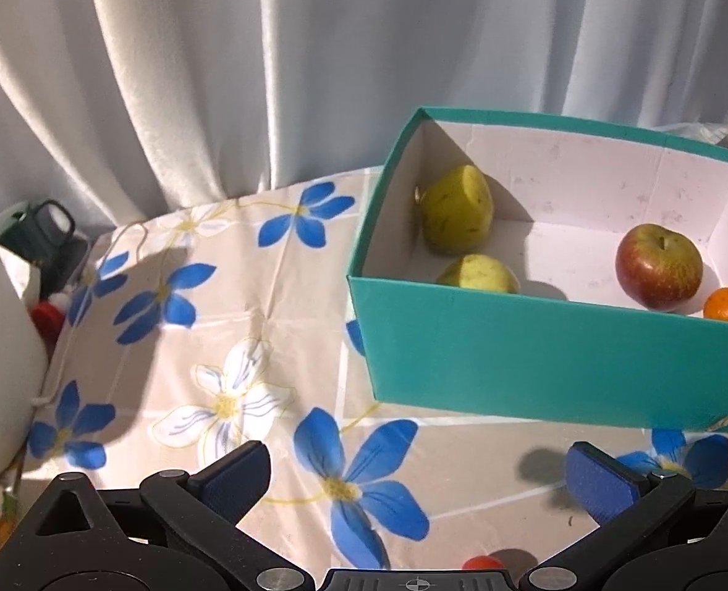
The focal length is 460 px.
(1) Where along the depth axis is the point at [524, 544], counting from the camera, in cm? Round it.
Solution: Approximately 22 cm
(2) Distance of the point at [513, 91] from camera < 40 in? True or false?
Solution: True
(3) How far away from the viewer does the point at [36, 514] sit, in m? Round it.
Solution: Approximately 0.07 m
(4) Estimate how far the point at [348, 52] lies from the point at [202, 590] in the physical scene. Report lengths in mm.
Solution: Approximately 444 mm
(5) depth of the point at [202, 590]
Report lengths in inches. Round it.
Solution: Approximately 2 in
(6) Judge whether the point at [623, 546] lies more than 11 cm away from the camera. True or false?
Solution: False
